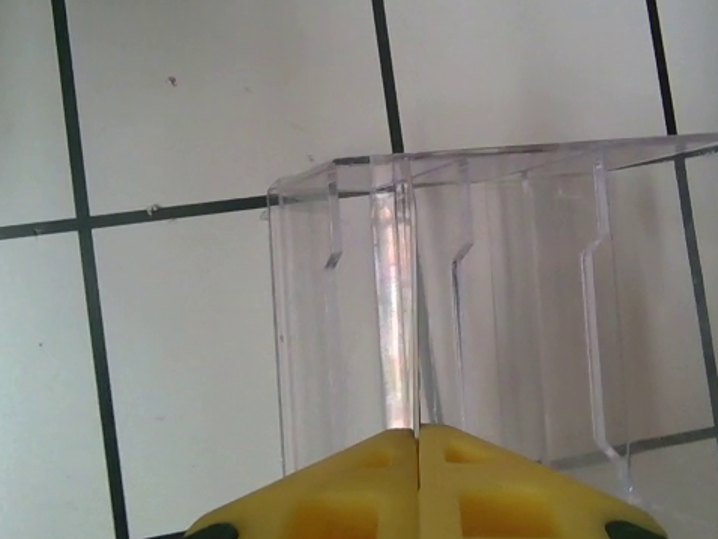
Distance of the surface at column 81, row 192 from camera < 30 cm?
Yes

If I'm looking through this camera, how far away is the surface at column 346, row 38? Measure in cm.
I'd estimate 19.4 cm.

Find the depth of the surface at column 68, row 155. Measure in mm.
Around 187 mm.

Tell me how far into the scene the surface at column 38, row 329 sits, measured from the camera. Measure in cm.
Estimated at 18.7 cm.

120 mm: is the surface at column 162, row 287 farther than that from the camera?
Yes

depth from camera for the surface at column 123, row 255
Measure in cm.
18.8 cm from the camera.

